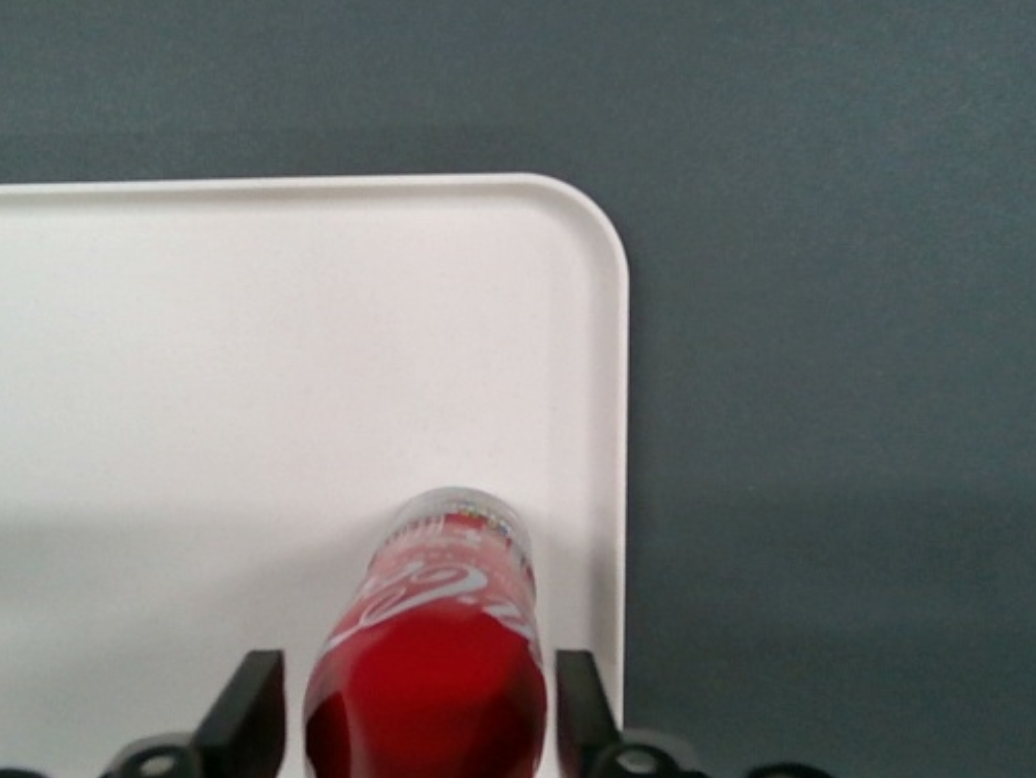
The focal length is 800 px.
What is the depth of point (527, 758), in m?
0.15
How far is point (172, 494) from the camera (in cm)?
28.0
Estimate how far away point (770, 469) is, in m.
0.27
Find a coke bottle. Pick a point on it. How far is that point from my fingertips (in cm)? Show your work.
Where the fingertips would meet: pixel (409, 688), depth ≈ 15.5 cm
Coke bottle: pixel (419, 692), depth ≈ 14.8 cm
Ahead = object depth - fingertip depth = 14.8 - 15.5 = -0.7 cm
Right of the fingertips ≈ 0.2 cm
Down from the fingertips ≈ -0.2 cm
Total distance = √(ahead² + right² + down²) = √((-0.7)² + 0.2² + (-0.2)²) = 0.8 cm
